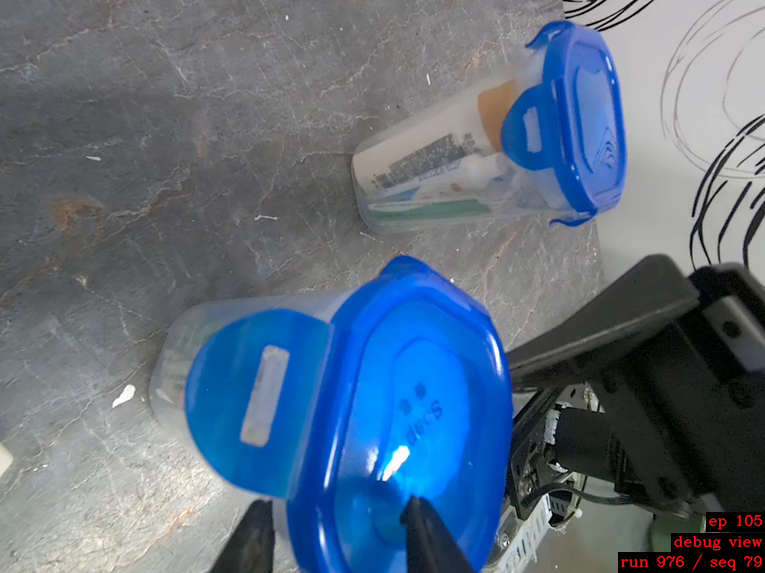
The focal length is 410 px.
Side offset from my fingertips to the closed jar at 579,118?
108 mm to the right.
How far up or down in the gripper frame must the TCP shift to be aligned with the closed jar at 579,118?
66 mm up.
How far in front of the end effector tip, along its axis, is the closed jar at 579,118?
131 mm.
